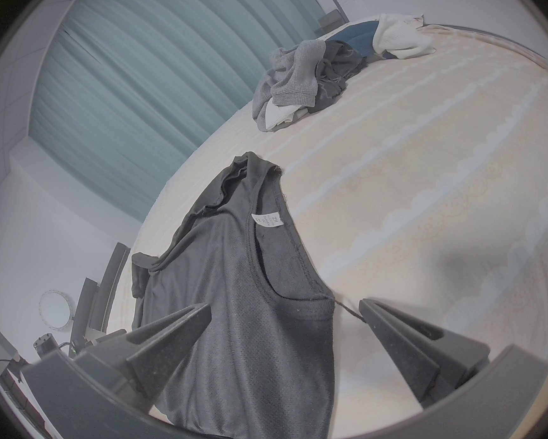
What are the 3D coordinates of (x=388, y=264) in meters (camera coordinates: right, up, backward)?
(0.076, -0.030, -0.093)

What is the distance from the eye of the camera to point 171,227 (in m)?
0.452

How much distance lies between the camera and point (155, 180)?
174.1cm

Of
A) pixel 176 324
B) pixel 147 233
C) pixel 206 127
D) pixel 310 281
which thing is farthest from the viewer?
pixel 206 127

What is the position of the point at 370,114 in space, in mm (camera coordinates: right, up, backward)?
(132, 146, -182)

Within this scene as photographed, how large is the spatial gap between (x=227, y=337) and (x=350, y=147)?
24.1cm

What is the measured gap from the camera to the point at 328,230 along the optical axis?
13.6cm

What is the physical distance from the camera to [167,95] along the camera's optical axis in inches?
43.89

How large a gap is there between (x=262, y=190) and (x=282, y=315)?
0.504 ft

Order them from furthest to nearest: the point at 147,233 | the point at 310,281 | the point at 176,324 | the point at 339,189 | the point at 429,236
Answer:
1. the point at 147,233
2. the point at 339,189
3. the point at 310,281
4. the point at 429,236
5. the point at 176,324

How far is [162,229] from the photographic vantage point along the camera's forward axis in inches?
20.44

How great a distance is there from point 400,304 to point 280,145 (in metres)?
0.285

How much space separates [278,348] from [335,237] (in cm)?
9.7

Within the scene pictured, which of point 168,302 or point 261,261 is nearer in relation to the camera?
point 261,261

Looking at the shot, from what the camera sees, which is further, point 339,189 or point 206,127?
point 206,127

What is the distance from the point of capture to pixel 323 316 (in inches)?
3.82

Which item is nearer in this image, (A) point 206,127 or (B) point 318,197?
(B) point 318,197

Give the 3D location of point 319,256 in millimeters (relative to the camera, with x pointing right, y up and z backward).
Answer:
(37, -30, -129)

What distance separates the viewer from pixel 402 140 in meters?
0.131

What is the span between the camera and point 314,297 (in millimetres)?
109

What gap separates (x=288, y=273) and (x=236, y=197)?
16.6cm

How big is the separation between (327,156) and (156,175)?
2.161 m

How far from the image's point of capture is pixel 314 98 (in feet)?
0.829
